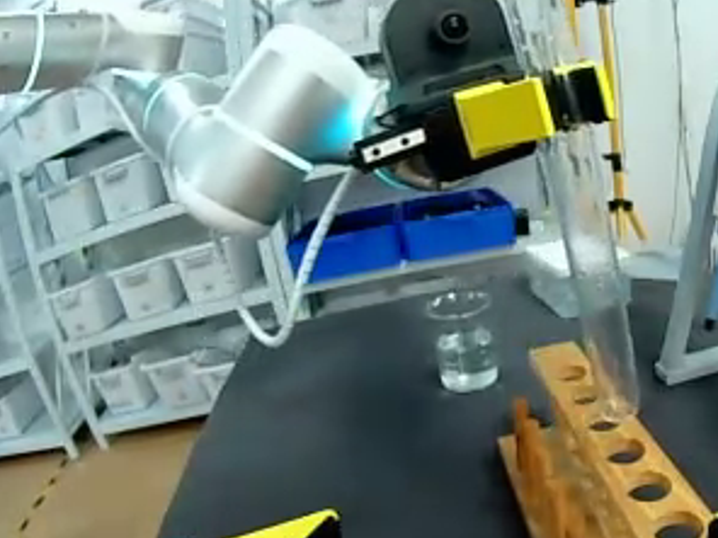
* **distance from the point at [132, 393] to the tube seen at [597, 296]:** 240.1 cm
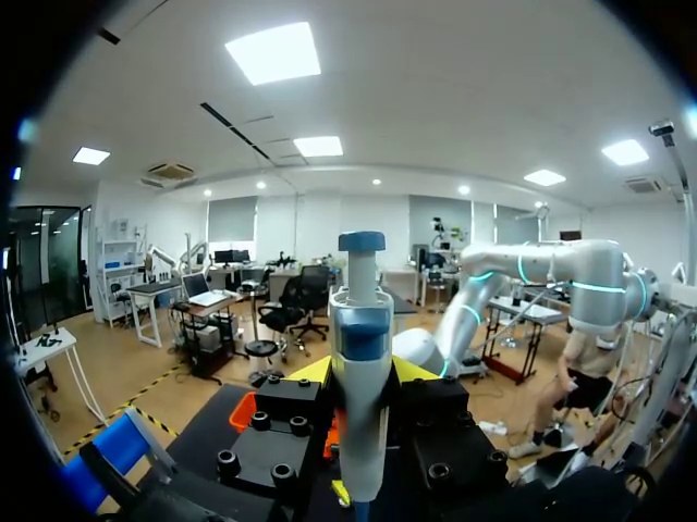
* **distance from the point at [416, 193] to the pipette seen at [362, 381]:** 534.9 cm
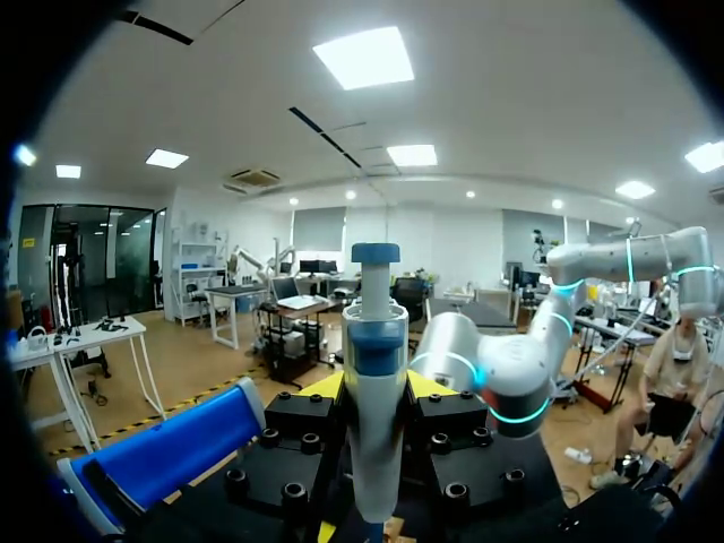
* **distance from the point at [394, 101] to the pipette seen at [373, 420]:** 232.1 cm
